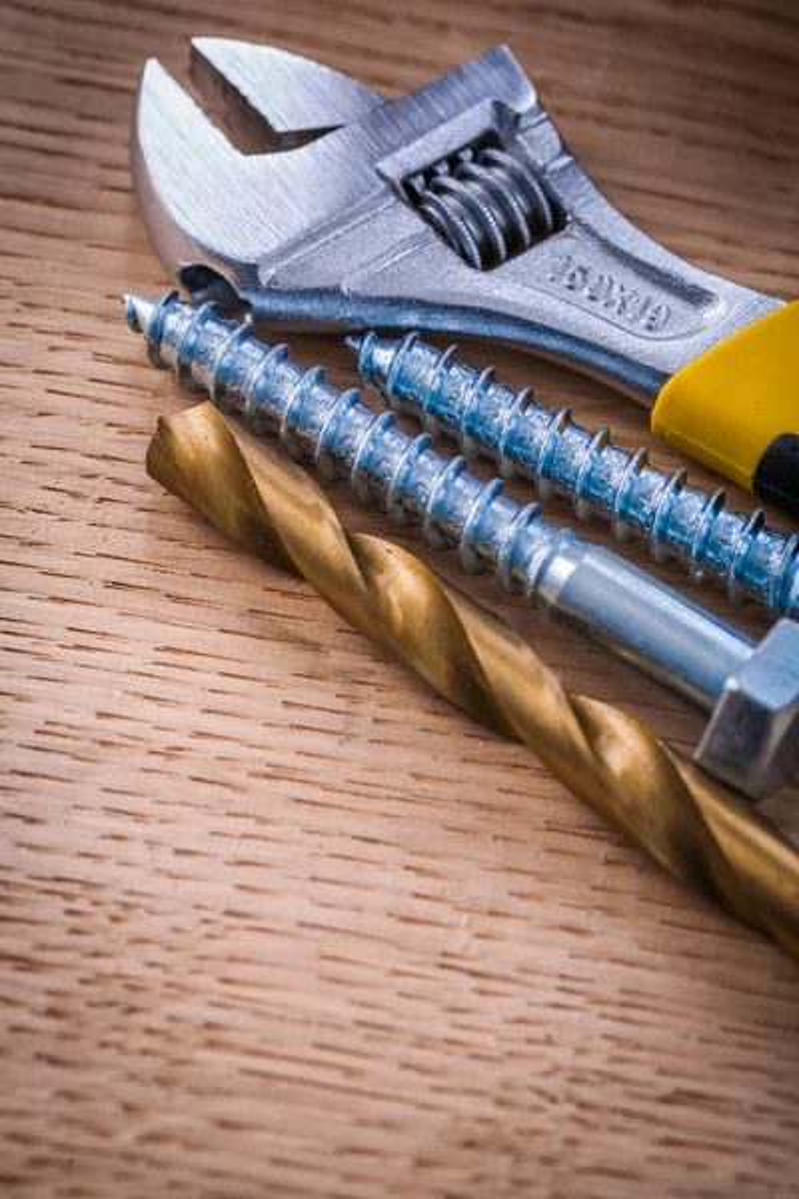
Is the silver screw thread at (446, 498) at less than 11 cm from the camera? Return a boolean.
false
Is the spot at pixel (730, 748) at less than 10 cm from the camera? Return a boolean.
false
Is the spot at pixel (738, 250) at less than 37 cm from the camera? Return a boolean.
true
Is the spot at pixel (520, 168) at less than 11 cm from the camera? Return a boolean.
false
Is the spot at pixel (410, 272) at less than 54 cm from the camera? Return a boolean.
true
